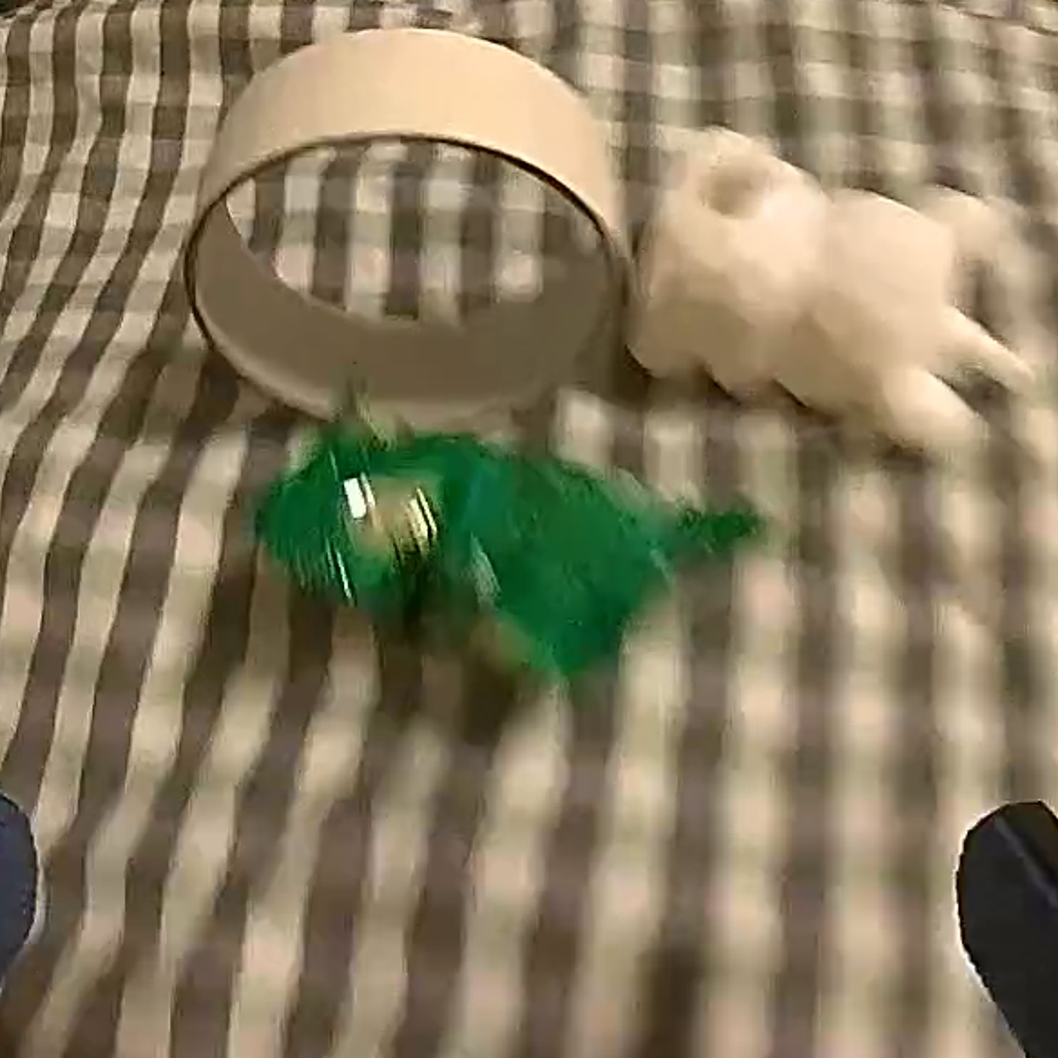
Locate a green wrapper with one point.

(484, 542)

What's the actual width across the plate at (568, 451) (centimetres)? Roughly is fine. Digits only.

not visible

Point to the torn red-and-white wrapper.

not found

